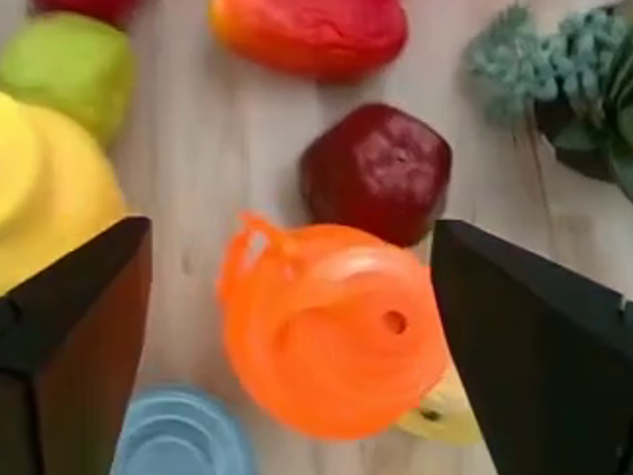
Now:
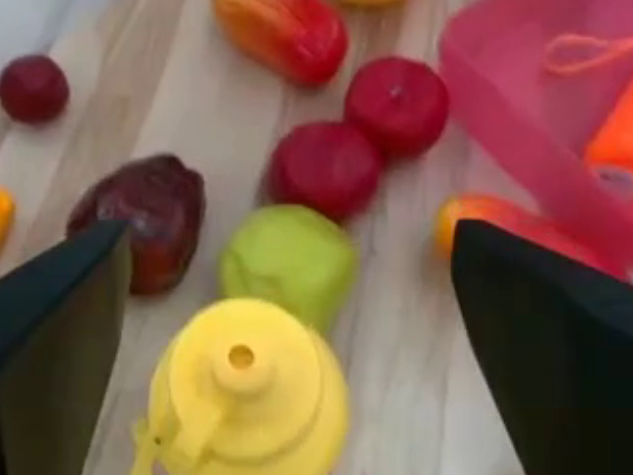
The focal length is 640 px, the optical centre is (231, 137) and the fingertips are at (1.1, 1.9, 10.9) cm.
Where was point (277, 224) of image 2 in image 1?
[37, 35]
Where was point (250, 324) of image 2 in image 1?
out of view
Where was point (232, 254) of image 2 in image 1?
out of view
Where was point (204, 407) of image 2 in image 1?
out of view
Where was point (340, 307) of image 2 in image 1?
[128, 103]
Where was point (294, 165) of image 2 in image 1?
out of view
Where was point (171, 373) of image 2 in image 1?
out of view
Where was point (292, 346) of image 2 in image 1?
out of view
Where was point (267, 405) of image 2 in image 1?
out of view
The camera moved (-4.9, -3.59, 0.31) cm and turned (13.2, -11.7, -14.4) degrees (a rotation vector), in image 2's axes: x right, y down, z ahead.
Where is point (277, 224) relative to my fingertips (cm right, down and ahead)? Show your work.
Same point in image 1: (37, 35)
Lens distortion: small
With the camera's turn undone = (37, 35) rotated by (-13.2, 11.7, 14.4) degrees = (186, 157)
Disparity in x = 186 - 277 = -91 px
Pixels from centre = 186 - 231 = -45 px
Depth = (focal length * move right - pixels from centre * move ahead) / disparity = (640 * (-4.9) - (-45) * 0.31) / (-91) = (-3136 - (-13.95)) / (-91) = -3122.05 / (-91) = 34.3 cm
Right of the camera = (x - centre x) * depth / focal length = (277 - 231) * 34.3 / 640 = 2.5 cm
Down from the camera = (y - centre y) * depth / focal length = (224 - 137) * 34.3 / 640 = 4.7 cm
From the fingertips = (right, down, depth) - fingertips = (2.5, 4.7, 34.3) - (1.1, 1.9, 10.9) = (1.4, 2.8, 23.4) cm
Between the fingers? no
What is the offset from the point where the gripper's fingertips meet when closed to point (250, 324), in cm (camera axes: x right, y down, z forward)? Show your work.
Same point in image 1: out of view, so can't triangulate
Depth ≈ 18.9 cm
Right of the camera = (x - centre x) * depth / focal length = (250 - 231) * 18.9 / 640 = 0.6 cm
Down from the camera = (y - centre y) * depth / focal length = (324 - 137) * 18.9 / 640 = 5.5 cm
From the fingertips = (right, down, depth) - fingertips = (0.6, 5.5, 18.9) - (1.1, 1.9, 10.9) = (-0.5, 3.6, 8.0) cm
Between the fingers? no
